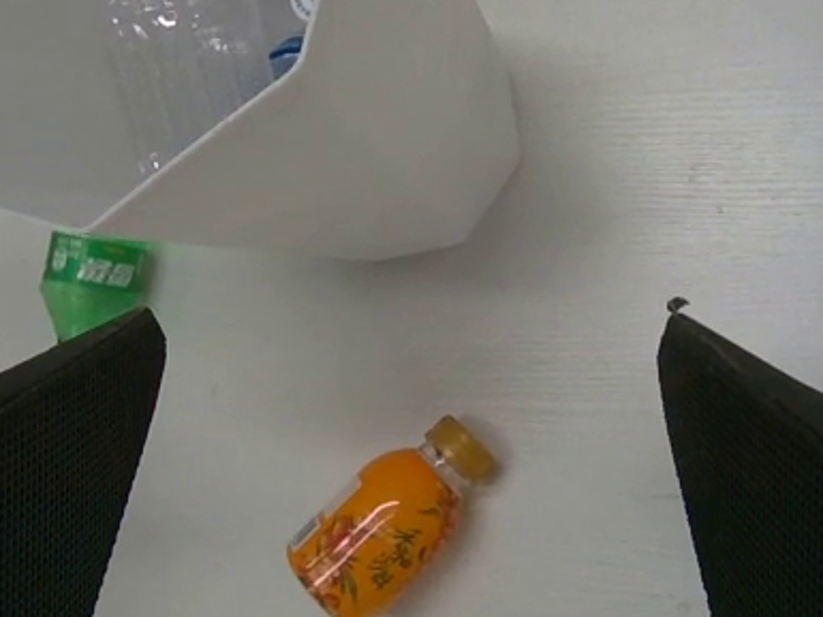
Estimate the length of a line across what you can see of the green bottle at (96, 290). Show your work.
Actual size: about 6.5 cm
Opposite edges: (41, 284), (143, 296)
Apparent size = sqrt((143 - 41)^2 + (296 - 284)^2) = 103 px
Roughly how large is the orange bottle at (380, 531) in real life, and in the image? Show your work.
Actual size: about 11.7 cm
Opposite edges: (314, 598), (474, 438)
Apparent size = sqrt((474 - 314)^2 + (598 - 438)^2) = 226 px
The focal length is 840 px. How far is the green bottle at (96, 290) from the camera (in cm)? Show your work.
Depth = focal length * actual size / apparent size = 840 * 6.5 / 103 = 53.0 cm
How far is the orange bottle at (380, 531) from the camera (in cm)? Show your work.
Depth = focal length * actual size / apparent size = 840 * 11.7 / 226 = 43.5 cm
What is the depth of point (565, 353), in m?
0.482
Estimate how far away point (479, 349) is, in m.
0.500
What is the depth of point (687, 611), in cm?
43.7
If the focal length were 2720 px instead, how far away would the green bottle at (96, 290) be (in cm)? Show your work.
Depth = focal length * actual size / apparent size = 2720 * 6.5 / 103 = 171.7 cm
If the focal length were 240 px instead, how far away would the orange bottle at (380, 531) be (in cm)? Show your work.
Depth = focal length * actual size / apparent size = 240 * 11.7 / 226 = 12.4 cm
